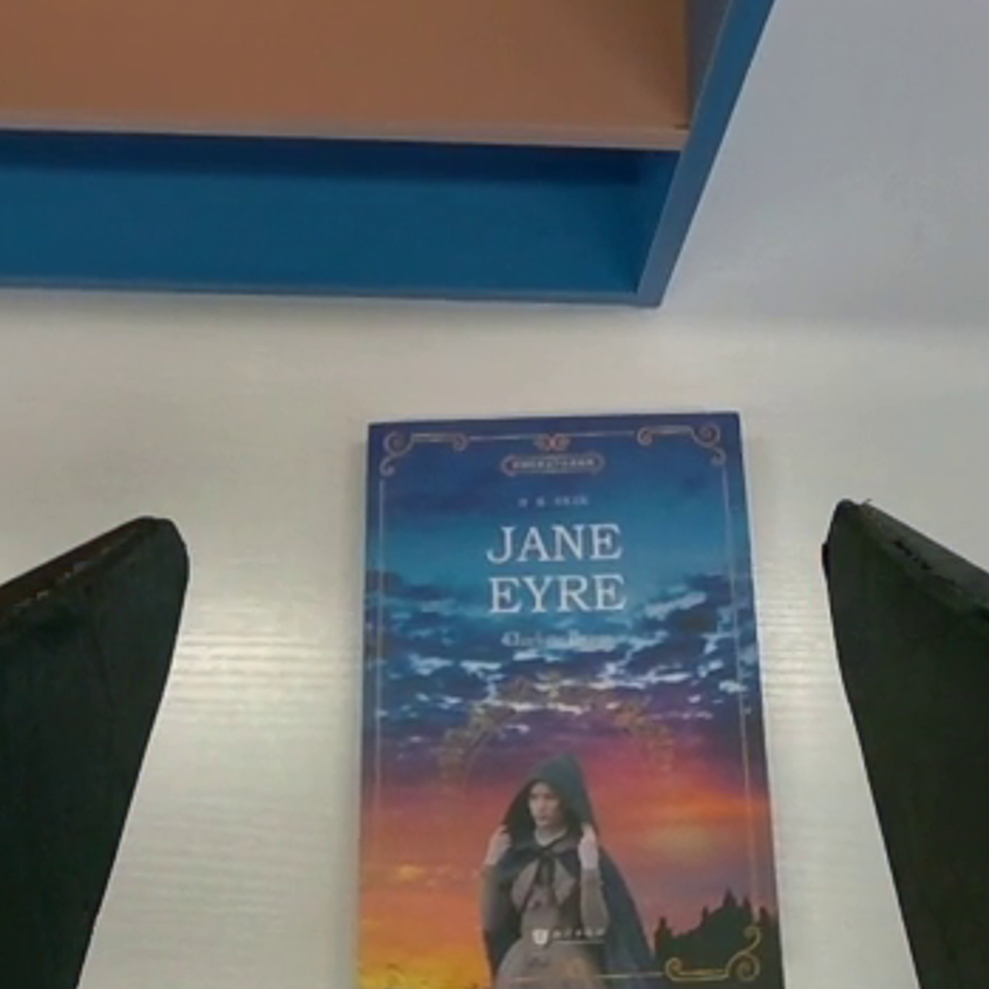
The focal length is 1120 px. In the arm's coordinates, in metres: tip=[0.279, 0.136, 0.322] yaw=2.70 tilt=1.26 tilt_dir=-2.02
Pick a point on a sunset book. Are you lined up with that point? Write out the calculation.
Sunset book: pixel (565, 789)
Spot straight below the gripper: (506, 733)
Gap right in the picture ≈ 0.020 m
Gap up in the picture ≈ -0.019 m
Picture right, in the arm's axes = (cos(yaw), sin(yaw)) = (cos(2.70), sin(2.70)) = (-0.904, 0.427)
Picture up, in the arm's axes = (-sin(yaw), cos(yaw)) = (-0.427, -0.904)
Move = gap right × picture right + gap up × picture up = 0.020 × (-0.904, 0.427) + (-0.019) × (-0.427, -0.904) = (-0.010, 0.026) m
Goal = tip + move = (0.279, 0.136) + (-0.010, 0.026) = (0.269, 0.162) m
Length of the move = √((-0.010)² + 0.026²) = 0.028 m
Lined up (within 0.02 m)? 0.028 ≥ 0.02, so no
